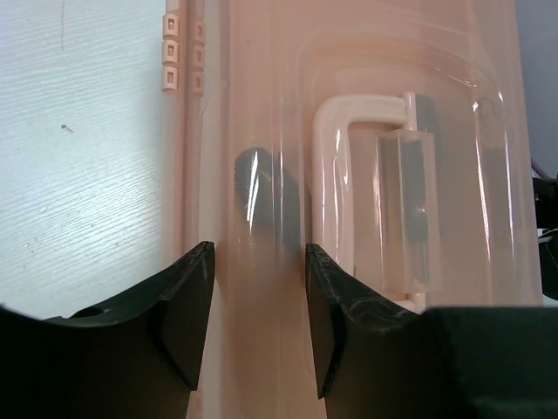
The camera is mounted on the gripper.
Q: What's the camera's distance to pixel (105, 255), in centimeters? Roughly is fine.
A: About 31 cm.
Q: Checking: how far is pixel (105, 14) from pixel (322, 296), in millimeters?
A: About 360 mm.
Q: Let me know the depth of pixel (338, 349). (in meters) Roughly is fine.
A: About 0.08 m.
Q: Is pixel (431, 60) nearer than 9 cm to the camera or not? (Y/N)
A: N.
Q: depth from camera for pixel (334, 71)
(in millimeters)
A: About 179 mm.
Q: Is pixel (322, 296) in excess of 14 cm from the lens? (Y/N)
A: N.
